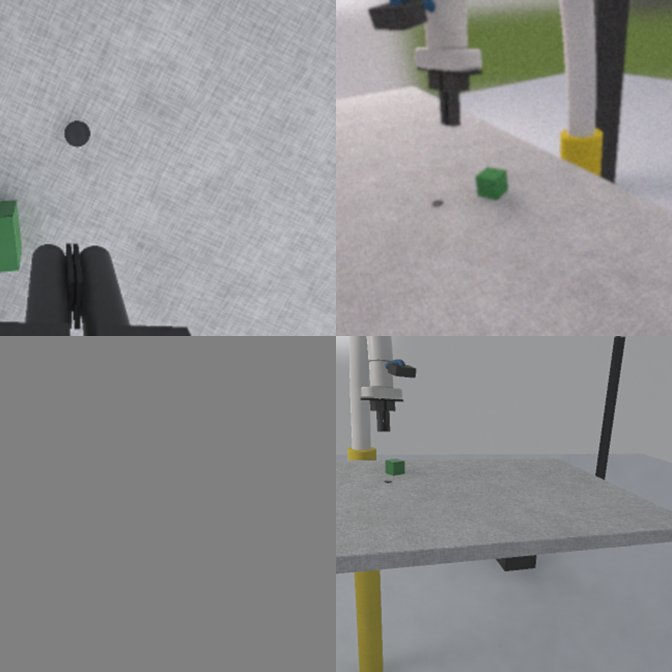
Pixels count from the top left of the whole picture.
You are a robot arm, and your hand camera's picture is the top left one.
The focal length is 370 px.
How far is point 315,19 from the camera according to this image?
298 millimetres

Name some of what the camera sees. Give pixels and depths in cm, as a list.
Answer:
- coin (76, 134): 25.3 cm

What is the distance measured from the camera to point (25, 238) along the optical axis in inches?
10.08

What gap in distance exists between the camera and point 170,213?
0.952 ft

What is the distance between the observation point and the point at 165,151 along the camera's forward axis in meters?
0.280
